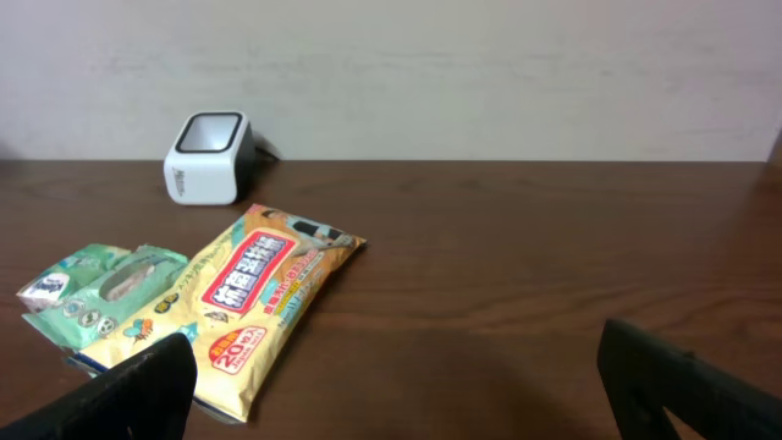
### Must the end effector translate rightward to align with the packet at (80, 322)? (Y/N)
N.

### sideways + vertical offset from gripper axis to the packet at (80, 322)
23.0 centimeters to the left, 12.1 centimeters down.

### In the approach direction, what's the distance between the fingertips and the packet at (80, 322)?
16.1 centimeters.

